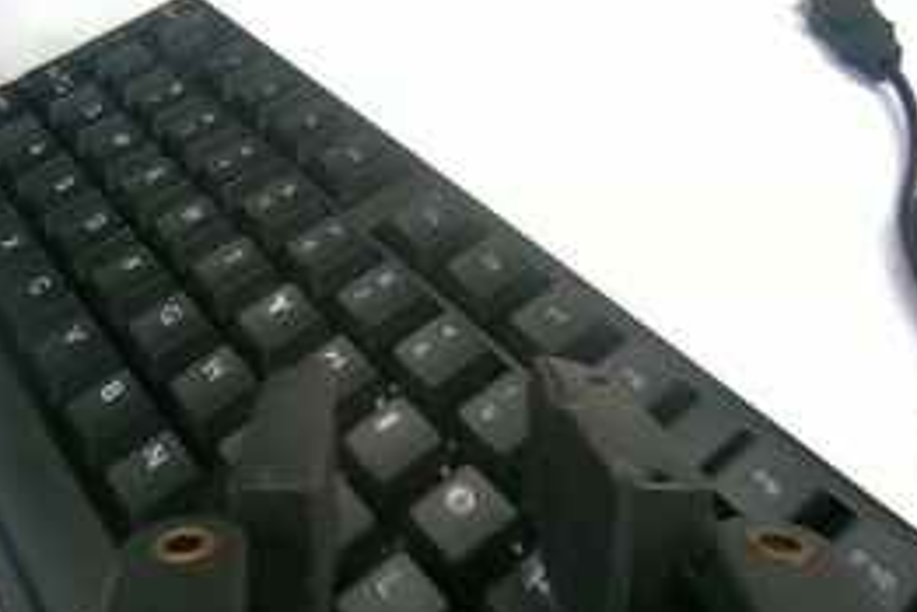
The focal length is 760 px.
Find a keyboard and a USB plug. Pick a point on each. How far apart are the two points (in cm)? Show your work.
Keyboard: at (141, 232), depth ≈ 18.2 cm
USB plug: at (845, 19), depth ≈ 22.3 cm
Gap across the image ≈ 20.8 cm
Depth gap = 22.3 − 18.2 = 4.1 cm
Distance = √(gap across the image² + depth gap²) = √(20.8² + 4.1²) = 21.2 cm
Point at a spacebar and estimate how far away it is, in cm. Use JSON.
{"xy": [26, 501], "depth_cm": 14.1}
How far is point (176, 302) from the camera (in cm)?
16.2
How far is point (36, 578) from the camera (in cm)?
13.3
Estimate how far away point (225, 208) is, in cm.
18.1
